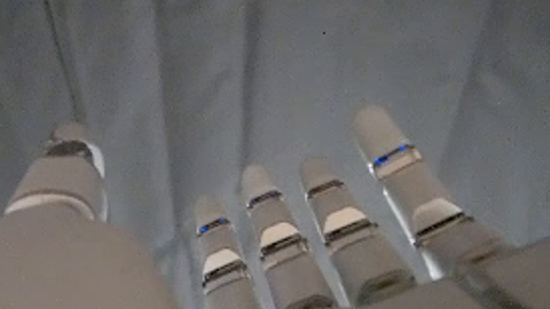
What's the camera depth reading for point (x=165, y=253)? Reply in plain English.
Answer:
About 21.5 inches from the camera.
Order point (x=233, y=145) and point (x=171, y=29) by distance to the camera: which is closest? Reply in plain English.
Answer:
Going with point (x=171, y=29).
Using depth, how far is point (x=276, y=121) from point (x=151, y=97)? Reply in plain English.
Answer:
Just about 5.2 inches.
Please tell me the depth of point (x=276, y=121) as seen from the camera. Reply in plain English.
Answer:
19.0 inches from the camera.
